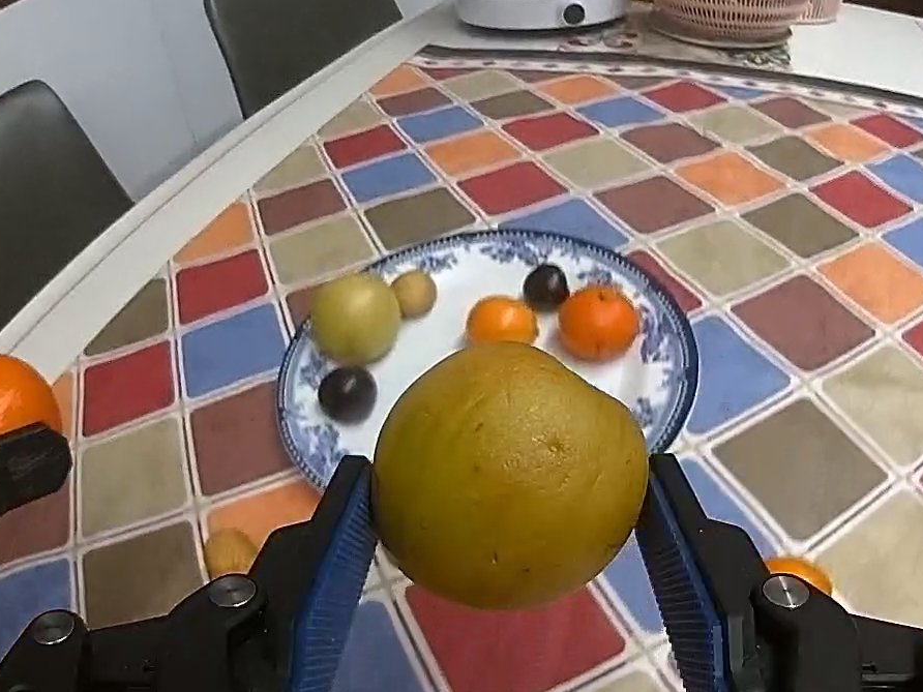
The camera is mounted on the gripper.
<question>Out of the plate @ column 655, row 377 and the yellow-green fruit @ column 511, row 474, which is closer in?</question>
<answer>yellow-green fruit</answer>
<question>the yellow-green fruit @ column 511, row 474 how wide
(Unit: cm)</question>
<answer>4.5</answer>
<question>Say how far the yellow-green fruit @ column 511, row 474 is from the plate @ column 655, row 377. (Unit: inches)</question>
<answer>9.0</answer>
